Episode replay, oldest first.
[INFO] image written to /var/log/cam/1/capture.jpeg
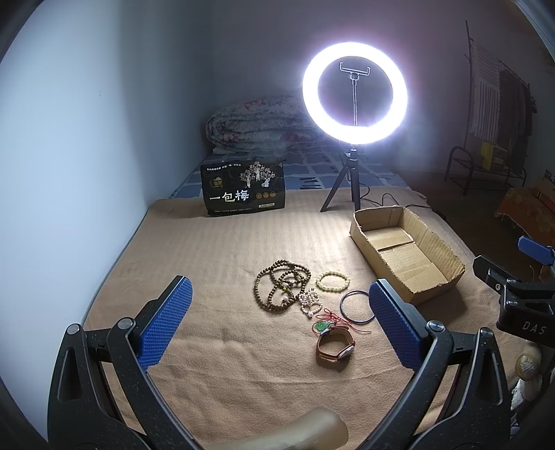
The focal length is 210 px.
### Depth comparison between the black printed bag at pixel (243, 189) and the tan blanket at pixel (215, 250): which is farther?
The black printed bag.

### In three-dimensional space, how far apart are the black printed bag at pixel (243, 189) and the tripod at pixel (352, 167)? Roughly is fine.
~30 cm.

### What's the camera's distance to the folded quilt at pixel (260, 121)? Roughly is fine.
~114 cm.

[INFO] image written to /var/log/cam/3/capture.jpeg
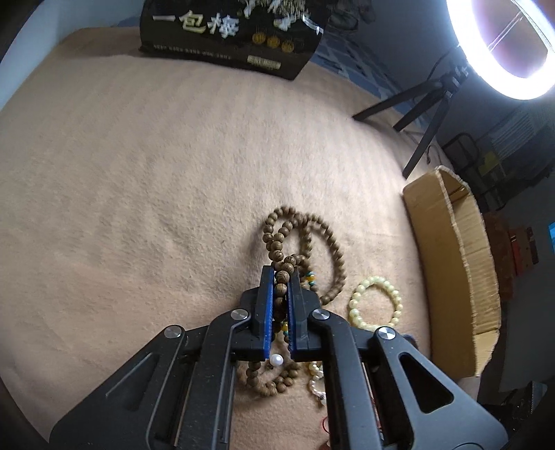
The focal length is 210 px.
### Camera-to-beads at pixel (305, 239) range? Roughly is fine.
~16 cm.

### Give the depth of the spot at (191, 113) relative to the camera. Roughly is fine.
~17 cm.

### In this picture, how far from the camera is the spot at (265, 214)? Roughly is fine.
~16 cm.

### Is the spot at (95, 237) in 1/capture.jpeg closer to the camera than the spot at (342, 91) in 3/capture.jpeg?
No.

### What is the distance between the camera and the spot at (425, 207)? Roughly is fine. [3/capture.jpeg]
~21 cm.

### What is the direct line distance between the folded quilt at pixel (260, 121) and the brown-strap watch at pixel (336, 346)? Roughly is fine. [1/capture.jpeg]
~116 cm.

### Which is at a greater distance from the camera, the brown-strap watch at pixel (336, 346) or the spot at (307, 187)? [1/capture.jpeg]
The spot at (307, 187).

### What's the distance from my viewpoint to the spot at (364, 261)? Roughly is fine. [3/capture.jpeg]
~18 cm.

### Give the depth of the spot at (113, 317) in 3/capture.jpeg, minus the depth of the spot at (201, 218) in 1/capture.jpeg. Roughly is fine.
-52 cm.

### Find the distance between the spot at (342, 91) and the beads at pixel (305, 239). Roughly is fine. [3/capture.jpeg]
~30 cm.

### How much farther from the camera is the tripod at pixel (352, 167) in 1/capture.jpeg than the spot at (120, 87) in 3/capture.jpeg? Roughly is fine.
38 cm.

